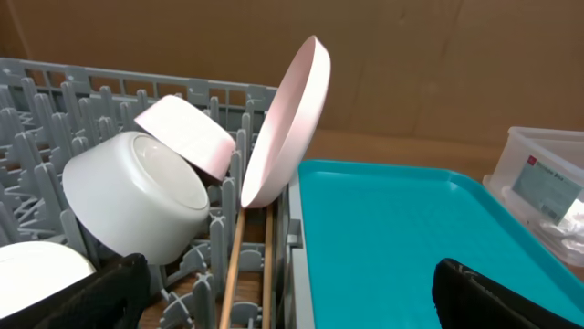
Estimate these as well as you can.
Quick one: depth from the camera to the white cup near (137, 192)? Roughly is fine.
Around 20 cm
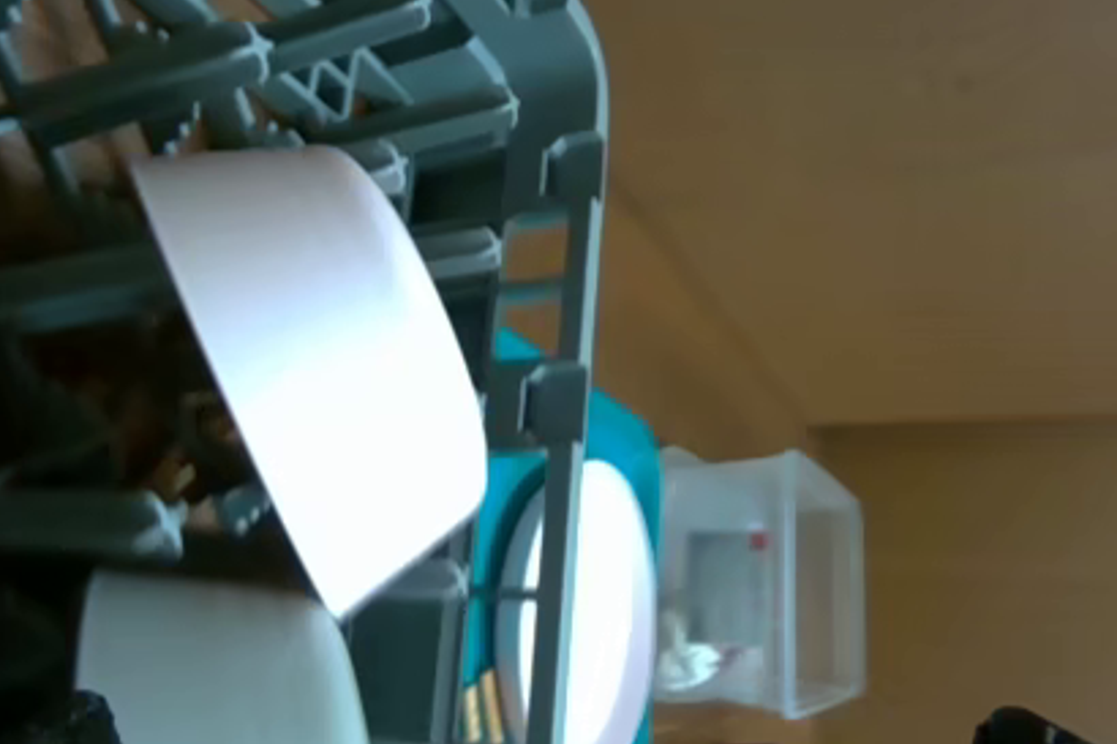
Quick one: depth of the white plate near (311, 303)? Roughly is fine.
Around 17 cm
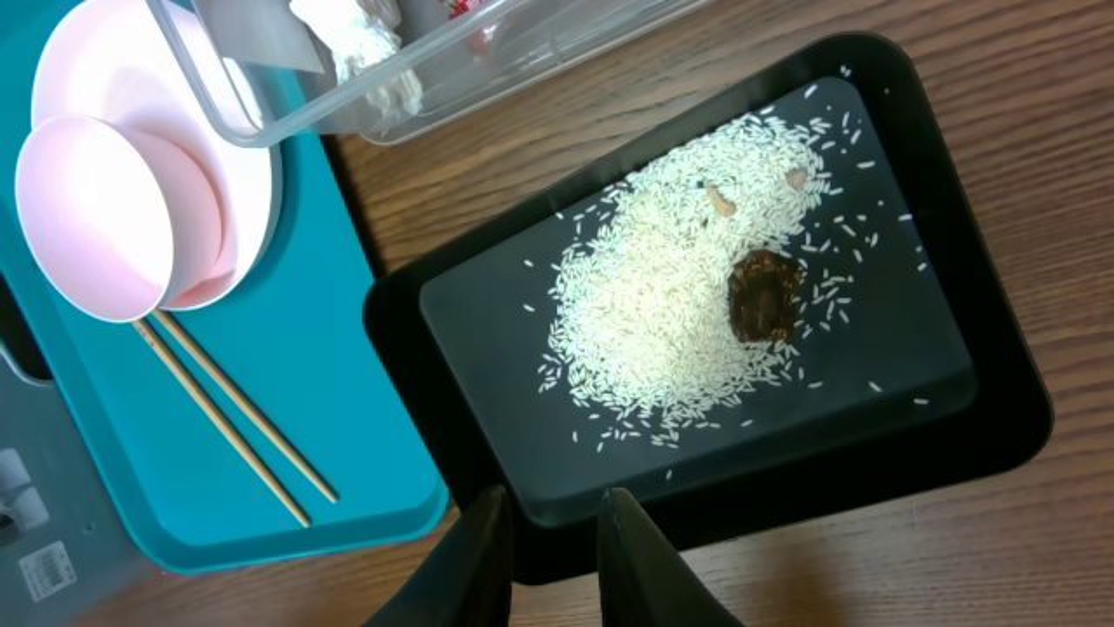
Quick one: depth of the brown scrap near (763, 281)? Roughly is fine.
Around 26 cm
